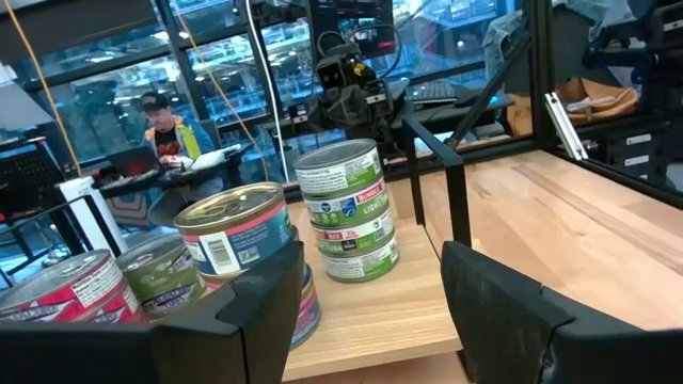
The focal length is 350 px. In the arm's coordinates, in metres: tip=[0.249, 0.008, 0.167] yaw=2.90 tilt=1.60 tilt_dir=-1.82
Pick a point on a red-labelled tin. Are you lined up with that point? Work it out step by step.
Red-labelled tin: at (79, 284)
Where the gripper would land if lowered vertically: below the picture
Gap right in the picture: about -0.247 m
Gap up in the picture: about 0.146 m
Picture right, in the arm's axes = (cos(yaw), sin(yaw)) = (cos(2.90), sin(2.90)) = (-0.971, 0.239)
Picture up, in the arm's axes = (-sin(yaw), cos(yaw)) = (-0.239, -0.971)
Move = gap right * picture right + gap up * picture up = -0.247 * (-0.971, 0.239) + 0.146 * (-0.239, -0.971) = (0.205, -0.201) m
Target = tip + move = (0.249, 0.008) + (0.205, -0.201) = (0.454, -0.193) m
Length of the move = sqrt(0.205^2 + (-0.201)^2) = 0.287 m
Lined up (within 0.02 m)? 0.287 >= 0.02, so no
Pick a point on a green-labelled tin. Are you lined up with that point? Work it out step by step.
Green-labelled tin: at (339, 211)
Where the gripper would land if lowered vertically: below the picture
Gap right in the picture: about -0.028 m
Gap up in the picture: about 0.203 m
Picture right, in the arm's axes = (cos(yaw), sin(yaw)) = (cos(2.90), sin(2.90)) = (-0.971, 0.239)
Picture up, in the arm's axes = (-sin(yaw), cos(yaw)) = (-0.239, -0.971)
Move = gap right * picture right + gap up * picture up = -0.028 * (-0.971, 0.239) + 0.203 * (-0.239, -0.971) = (-0.021, -0.204) m
Target = tip + move = (0.249, 0.008) + (-0.021, -0.204) = (0.228, -0.196) m
Length of the move = sqrt((-0.021)^2 + (-0.204)^2) = 0.205 m
Lined up (within 0.02 m)? 0.205 >= 0.02, so no
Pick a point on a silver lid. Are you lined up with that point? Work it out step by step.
Silver lid: at (335, 154)
Where the gripper would land if lowered vertically: below the picture
Gap right in the picture: about -0.022 m
Gap up in the picture: about 0.230 m
Picture right, in the arm's axes = (cos(yaw), sin(yaw)) = (cos(2.90), sin(2.90)) = (-0.971, 0.239)
Picture up, in the arm's axes = (-sin(yaw), cos(yaw)) = (-0.239, -0.971)
Move = gap right * picture right + gap up * picture up = -0.022 * (-0.971, 0.239) + 0.230 * (-0.239, -0.971) = (-0.034, -0.229) m
Target = tip + move = (0.249, 0.008) + (-0.034, -0.229) = (0.215, -0.221) m
Length of the move = sqrt((-0.034)^2 + (-0.229)^2) = 0.232 m
Lined up (within 0.02 m)? 0.232 >= 0.02, so no
